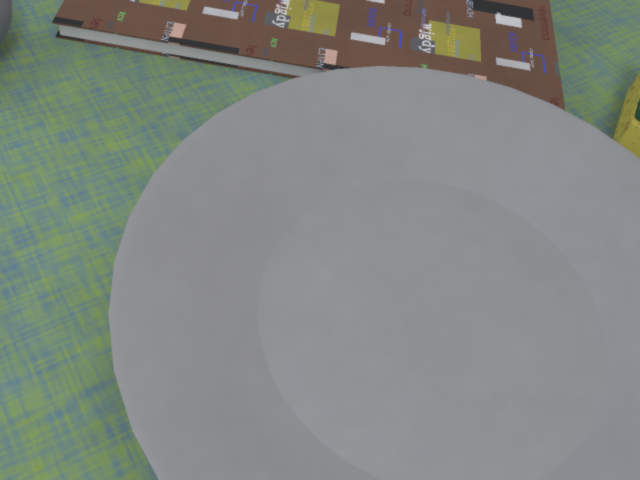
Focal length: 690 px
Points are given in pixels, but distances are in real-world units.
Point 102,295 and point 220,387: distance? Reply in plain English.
approx 61 mm

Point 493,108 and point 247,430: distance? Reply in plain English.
approx 181 mm

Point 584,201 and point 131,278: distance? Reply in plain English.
approx 190 mm

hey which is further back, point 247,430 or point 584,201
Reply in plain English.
That would be point 584,201.

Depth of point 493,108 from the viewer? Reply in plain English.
Roughly 312 mm.

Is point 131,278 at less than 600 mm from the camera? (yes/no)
yes

